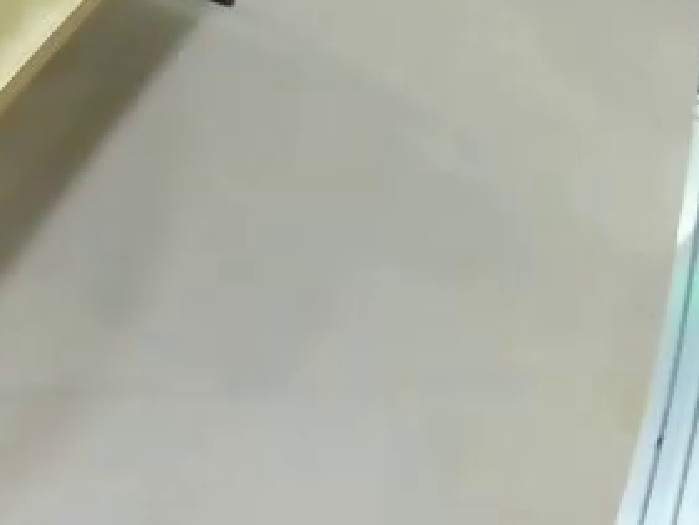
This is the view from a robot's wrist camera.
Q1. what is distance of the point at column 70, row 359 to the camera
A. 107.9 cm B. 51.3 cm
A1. B

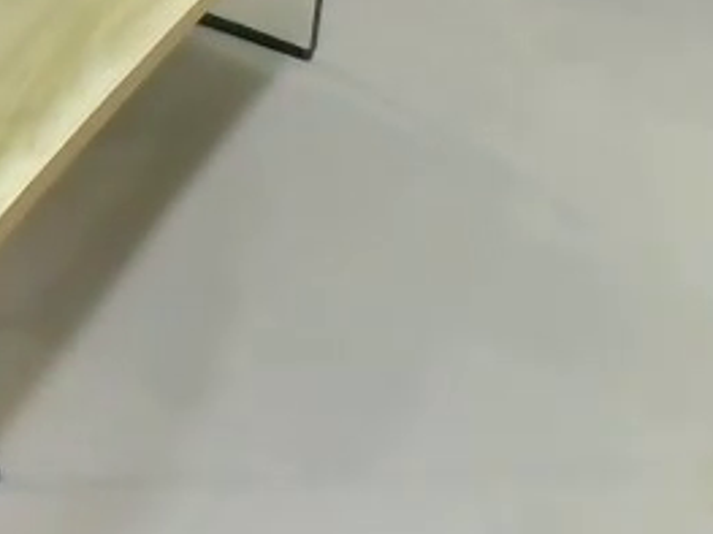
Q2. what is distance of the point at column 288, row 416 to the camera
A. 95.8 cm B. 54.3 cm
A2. B

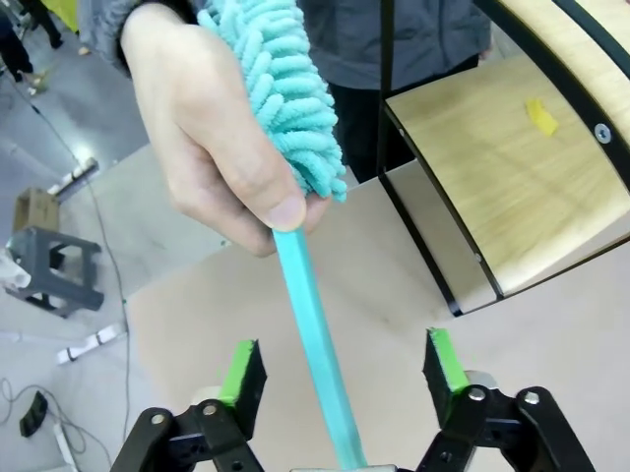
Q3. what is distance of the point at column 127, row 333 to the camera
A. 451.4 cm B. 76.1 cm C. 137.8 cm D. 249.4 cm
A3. C

